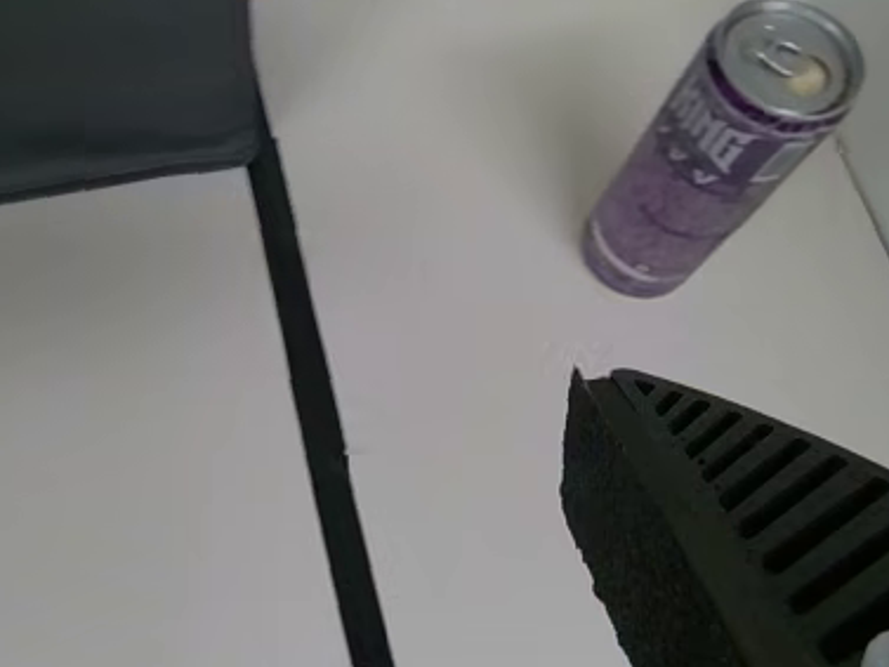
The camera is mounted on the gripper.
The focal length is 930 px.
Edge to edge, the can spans 2.1 in.
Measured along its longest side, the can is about 6.1 in.
